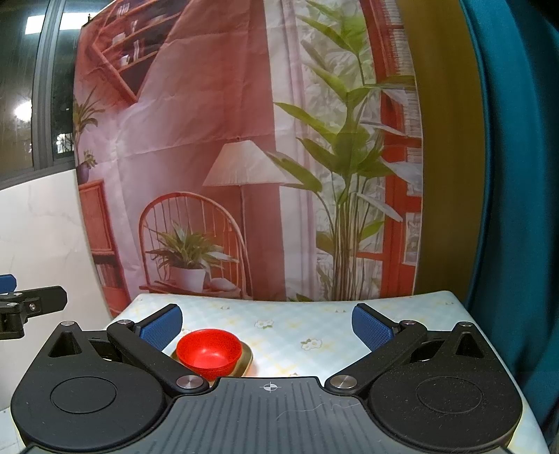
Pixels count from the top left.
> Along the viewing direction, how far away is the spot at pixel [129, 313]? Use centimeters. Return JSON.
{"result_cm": 68.4}
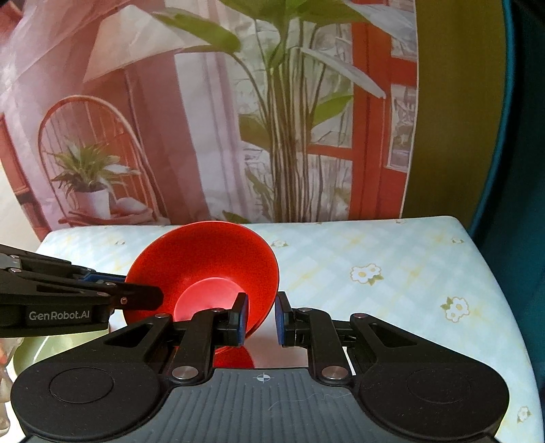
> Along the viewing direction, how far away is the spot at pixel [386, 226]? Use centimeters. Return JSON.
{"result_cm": 40.1}
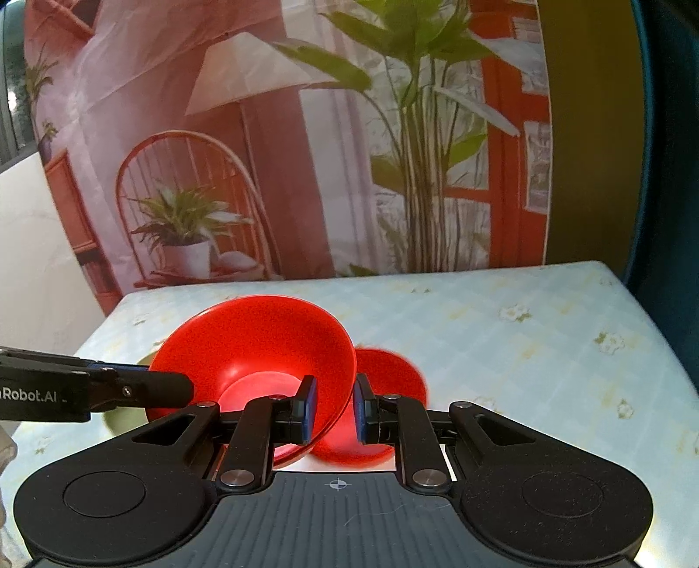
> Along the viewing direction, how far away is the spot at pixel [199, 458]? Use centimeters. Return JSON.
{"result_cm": 6.4}
